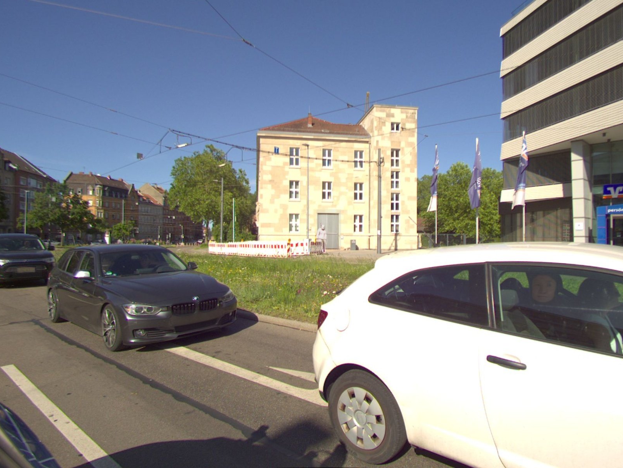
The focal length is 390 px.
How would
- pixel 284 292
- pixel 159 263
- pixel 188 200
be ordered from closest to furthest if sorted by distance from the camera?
pixel 159 263, pixel 284 292, pixel 188 200

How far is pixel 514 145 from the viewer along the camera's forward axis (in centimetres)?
3280

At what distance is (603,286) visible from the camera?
2.33m

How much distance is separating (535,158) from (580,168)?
498 centimetres

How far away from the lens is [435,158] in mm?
24176

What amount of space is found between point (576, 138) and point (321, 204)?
77.8ft

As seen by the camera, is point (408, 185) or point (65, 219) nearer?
point (408, 185)

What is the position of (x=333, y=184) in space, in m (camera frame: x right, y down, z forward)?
(2.40, -5.26, 42.68)

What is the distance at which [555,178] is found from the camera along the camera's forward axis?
3090 centimetres

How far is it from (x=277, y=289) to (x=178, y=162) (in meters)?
64.4

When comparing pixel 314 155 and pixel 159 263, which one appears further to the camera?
pixel 314 155

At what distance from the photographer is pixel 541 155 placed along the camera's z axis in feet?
104

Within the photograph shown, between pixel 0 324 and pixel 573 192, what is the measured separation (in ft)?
107

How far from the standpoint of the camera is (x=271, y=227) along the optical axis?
137ft

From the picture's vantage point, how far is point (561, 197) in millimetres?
30844

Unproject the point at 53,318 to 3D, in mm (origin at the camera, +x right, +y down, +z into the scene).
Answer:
(-4676, 1475, 7192)

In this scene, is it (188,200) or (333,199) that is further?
(188,200)

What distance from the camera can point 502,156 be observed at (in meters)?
34.2

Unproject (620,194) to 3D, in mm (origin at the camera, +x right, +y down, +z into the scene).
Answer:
(22211, -2743, 27268)

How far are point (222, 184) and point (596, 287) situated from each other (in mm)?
73581

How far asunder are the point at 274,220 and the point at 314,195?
5.08 m

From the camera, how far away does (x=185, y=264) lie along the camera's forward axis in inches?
278

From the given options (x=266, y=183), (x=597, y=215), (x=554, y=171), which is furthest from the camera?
(x=266, y=183)
